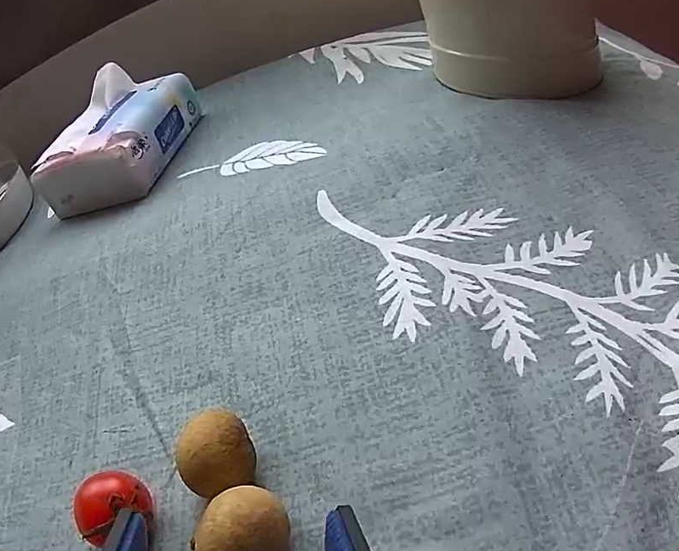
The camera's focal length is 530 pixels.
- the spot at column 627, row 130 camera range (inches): 10
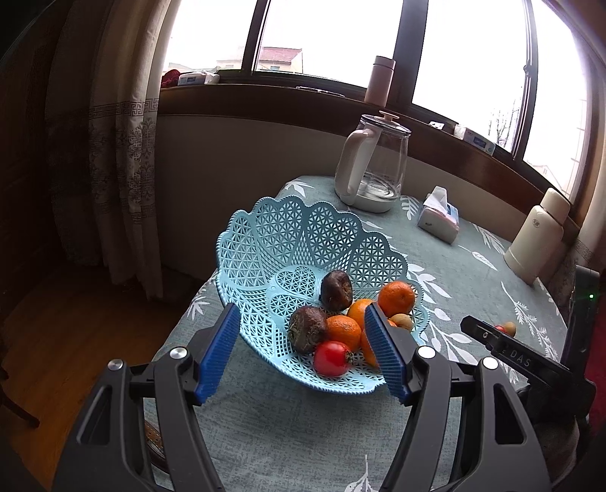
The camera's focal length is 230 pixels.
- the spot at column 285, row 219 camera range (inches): 10
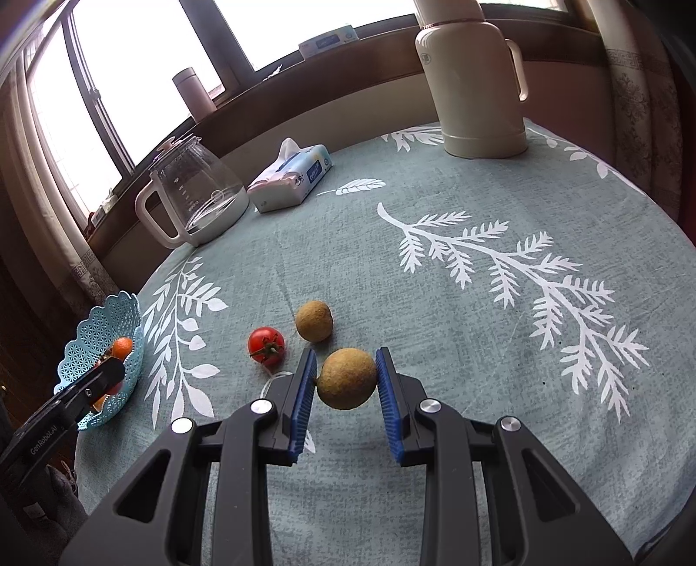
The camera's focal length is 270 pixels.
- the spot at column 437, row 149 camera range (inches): 13
